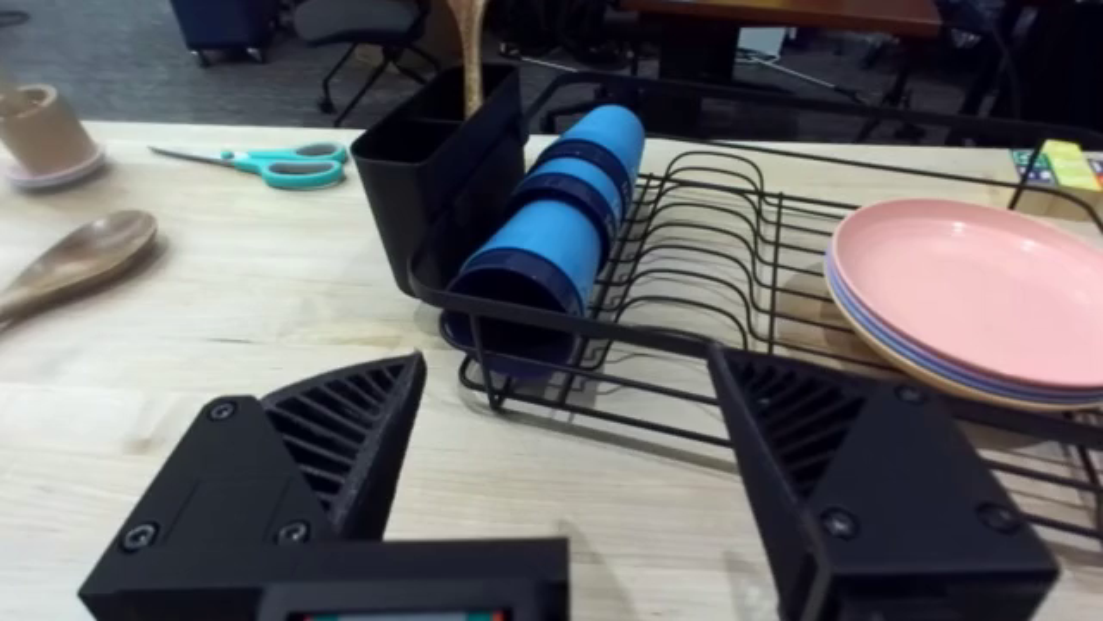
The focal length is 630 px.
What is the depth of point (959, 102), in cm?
267.7
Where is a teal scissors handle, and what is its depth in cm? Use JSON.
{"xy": [297, 173], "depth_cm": 58.0}
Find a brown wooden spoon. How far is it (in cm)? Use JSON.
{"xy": [105, 247], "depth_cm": 46.9}
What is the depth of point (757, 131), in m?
2.659
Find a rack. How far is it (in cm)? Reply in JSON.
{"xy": [714, 269], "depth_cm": 46.0}
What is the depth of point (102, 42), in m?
3.381
